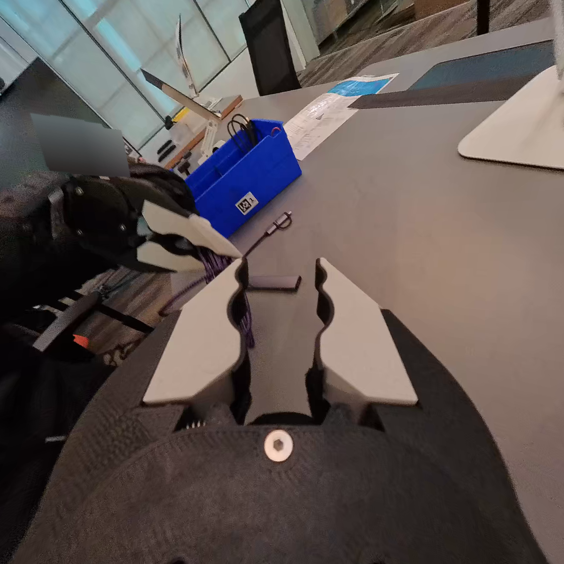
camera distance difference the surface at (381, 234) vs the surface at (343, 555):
10.0 in
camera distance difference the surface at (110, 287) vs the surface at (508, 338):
111.8 in
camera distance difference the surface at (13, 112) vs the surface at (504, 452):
90.4 in
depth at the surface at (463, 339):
7.3 in
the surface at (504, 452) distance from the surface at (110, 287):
145.1 in
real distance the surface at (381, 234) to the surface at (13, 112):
156.4 in
